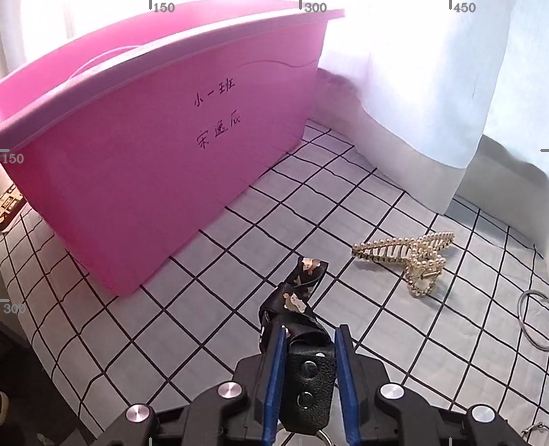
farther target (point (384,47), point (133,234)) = point (384,47)
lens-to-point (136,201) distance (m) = 0.196
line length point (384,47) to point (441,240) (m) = 0.209
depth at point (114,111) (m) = 0.140
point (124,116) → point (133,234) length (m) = 0.095
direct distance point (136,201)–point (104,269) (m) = 0.061
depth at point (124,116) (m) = 0.148
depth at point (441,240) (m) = 0.264
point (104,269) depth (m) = 0.204
